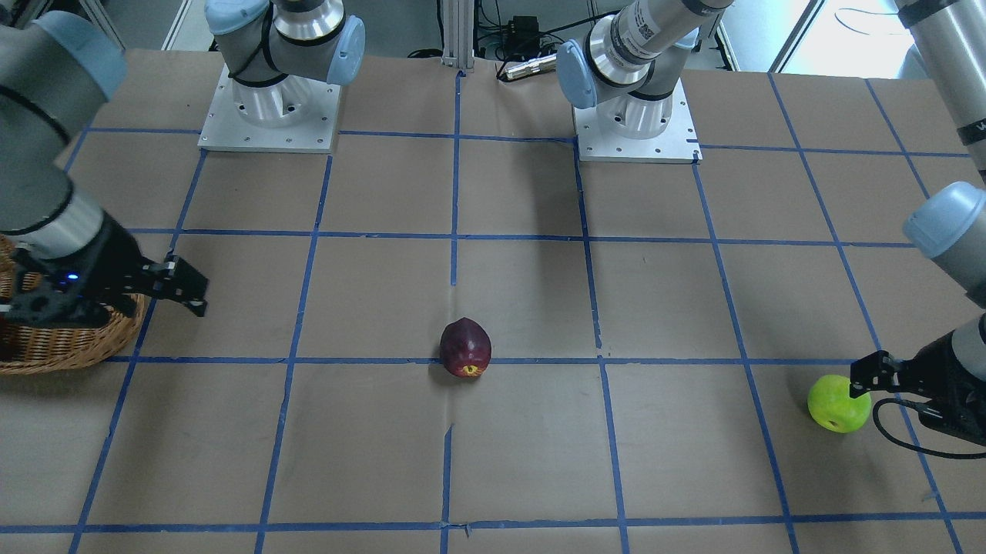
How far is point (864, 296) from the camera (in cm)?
94.7
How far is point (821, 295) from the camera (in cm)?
94.7
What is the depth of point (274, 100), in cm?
103.2
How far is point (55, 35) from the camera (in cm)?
46.9
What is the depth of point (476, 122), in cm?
111.3
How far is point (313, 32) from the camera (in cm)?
85.3
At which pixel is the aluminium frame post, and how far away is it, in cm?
(458, 15), 109.0 cm
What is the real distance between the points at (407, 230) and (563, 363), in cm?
36.9
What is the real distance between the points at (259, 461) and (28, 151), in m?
0.49
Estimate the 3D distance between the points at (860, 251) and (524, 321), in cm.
64.5
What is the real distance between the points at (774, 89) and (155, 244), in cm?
130.7
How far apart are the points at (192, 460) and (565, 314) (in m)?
0.60
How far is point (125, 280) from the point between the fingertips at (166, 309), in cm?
9.5
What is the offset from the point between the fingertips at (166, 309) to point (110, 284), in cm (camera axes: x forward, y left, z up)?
-11.9, -1.4, 3.3
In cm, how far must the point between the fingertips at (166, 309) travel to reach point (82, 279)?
14.1
